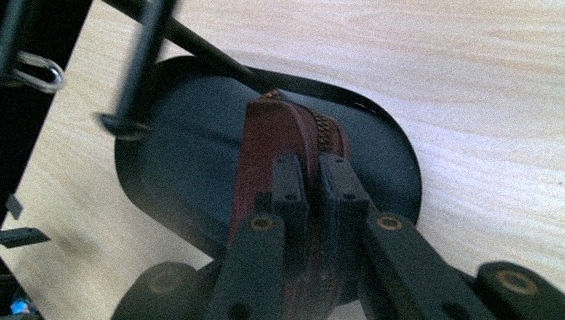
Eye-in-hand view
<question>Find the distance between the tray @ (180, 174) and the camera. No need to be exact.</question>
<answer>The tray @ (180, 174) has a depth from the camera of 0.29 m.</answer>
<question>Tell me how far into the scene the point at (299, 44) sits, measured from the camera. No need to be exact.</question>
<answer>The distance between the camera and the point at (299, 44) comes out to 0.25 m.</answer>
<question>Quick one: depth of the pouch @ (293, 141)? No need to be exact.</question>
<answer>From the look of it, the pouch @ (293, 141) is 0.12 m from the camera.</answer>
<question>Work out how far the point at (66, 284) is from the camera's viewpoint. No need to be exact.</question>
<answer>Looking through the camera, the point at (66, 284) is about 0.35 m away.</answer>
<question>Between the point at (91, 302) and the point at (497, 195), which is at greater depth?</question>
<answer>Checking the point at (91, 302) against the point at (497, 195), the farther from the camera turns out to be the point at (91, 302).</answer>
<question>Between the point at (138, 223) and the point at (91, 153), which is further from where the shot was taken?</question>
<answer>As for the point at (91, 153) and the point at (138, 223), the farther away is the point at (91, 153).</answer>
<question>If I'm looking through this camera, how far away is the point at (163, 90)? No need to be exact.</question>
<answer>The point at (163, 90) is at a depth of 0.32 m.</answer>
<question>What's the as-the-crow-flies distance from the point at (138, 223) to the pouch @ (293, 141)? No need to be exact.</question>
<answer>The actual distance between the point at (138, 223) and the pouch @ (293, 141) is close to 0.26 m.</answer>
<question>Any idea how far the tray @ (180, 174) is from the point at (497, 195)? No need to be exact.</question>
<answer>Between the tray @ (180, 174) and the point at (497, 195), the distance is 0.26 m.</answer>
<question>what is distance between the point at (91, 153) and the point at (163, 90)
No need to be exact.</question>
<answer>A string stretched from the point at (91, 153) to the point at (163, 90) would measure 0.14 m.</answer>
